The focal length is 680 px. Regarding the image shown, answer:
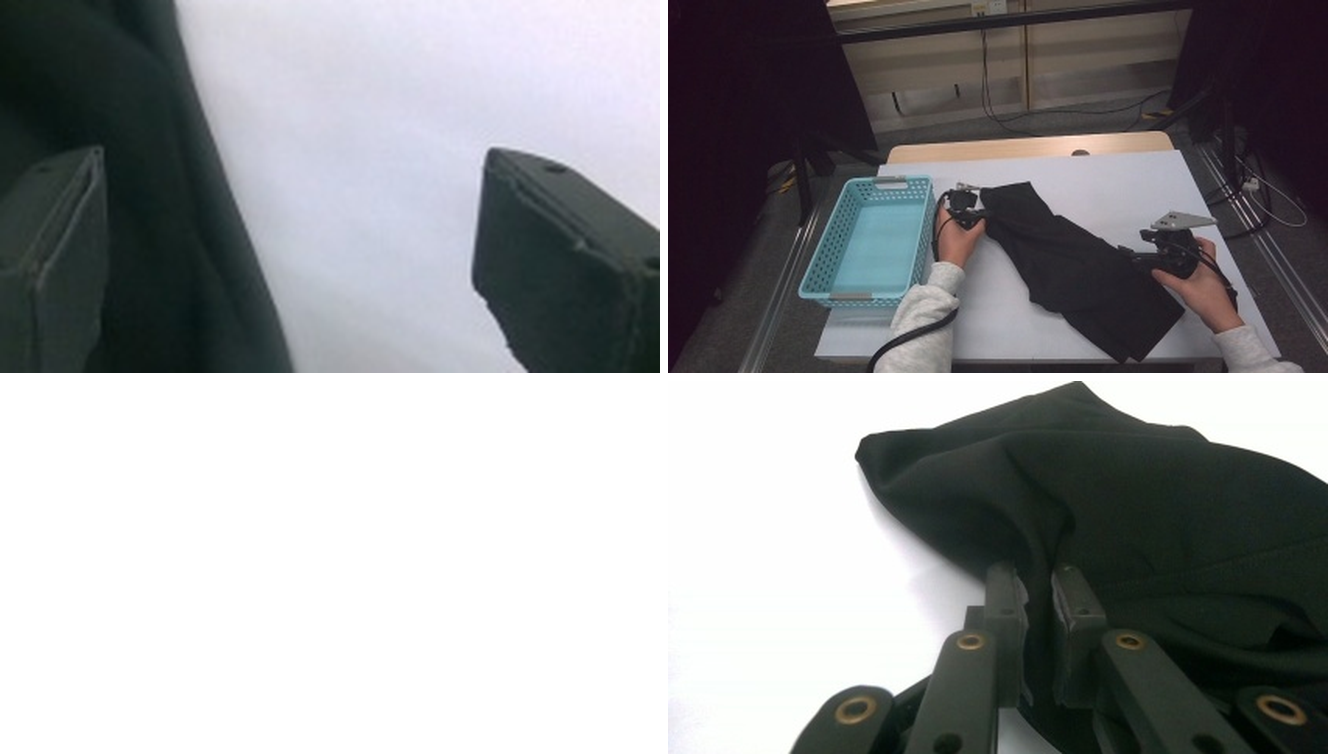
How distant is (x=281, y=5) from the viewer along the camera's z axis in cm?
19.8

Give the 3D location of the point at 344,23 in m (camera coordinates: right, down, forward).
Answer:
(0.004, -0.047, 0.196)

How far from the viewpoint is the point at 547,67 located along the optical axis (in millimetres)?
191

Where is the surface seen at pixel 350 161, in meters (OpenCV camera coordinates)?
(0.005, -0.006, 0.173)

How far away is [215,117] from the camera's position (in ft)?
0.578

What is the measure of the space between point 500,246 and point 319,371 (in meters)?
0.062

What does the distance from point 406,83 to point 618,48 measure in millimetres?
59

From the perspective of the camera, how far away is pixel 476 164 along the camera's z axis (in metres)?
0.176

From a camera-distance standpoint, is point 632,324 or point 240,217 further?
point 240,217

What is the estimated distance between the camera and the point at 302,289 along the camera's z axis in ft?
0.508

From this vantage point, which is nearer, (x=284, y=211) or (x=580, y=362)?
(x=580, y=362)

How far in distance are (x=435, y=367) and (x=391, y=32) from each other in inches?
3.71

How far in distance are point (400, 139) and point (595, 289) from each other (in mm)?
102

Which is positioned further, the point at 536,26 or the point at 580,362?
the point at 536,26

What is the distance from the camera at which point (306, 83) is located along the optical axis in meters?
0.185

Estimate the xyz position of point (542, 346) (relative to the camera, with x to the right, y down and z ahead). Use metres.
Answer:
(0.026, 0.020, 0.090)

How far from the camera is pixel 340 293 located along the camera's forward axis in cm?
15.5

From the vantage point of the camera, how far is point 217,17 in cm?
19.4

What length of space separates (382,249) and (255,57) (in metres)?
0.065

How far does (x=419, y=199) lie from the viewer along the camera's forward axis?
0.554 feet

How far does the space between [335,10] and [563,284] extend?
0.433 feet
